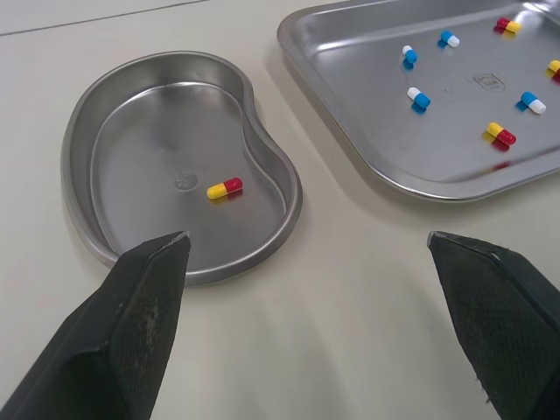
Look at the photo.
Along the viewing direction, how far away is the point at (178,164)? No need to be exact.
Approx. 21 cm.
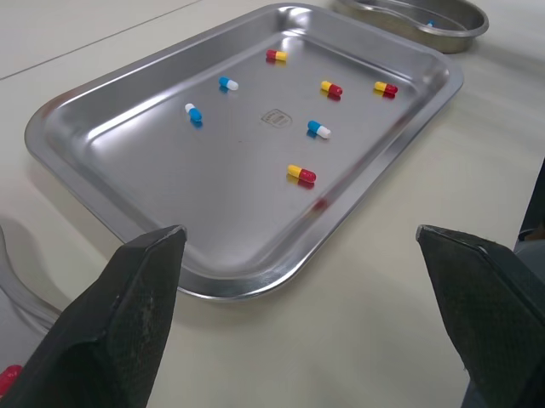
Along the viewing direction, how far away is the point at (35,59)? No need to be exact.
Approx. 31 cm.
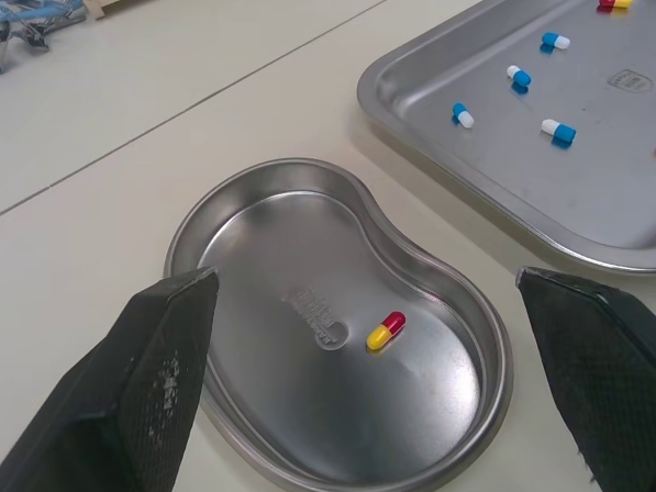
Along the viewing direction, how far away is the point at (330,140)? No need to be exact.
Approx. 28 cm.
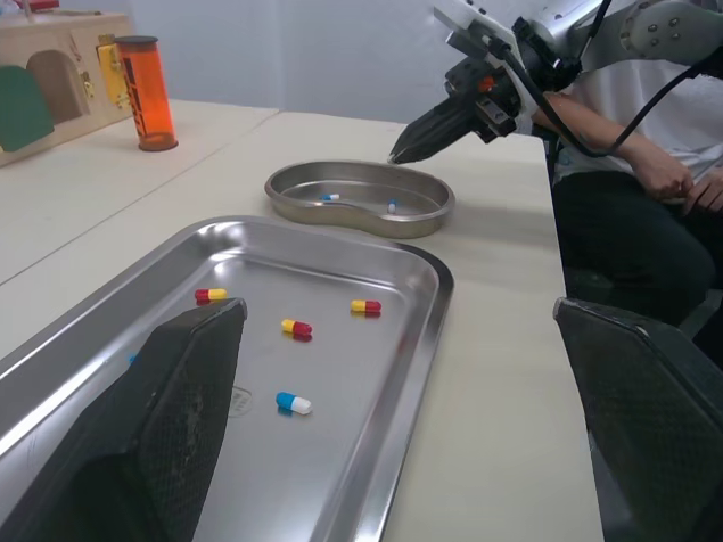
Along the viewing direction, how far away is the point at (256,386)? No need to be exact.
Approx. 25 cm.
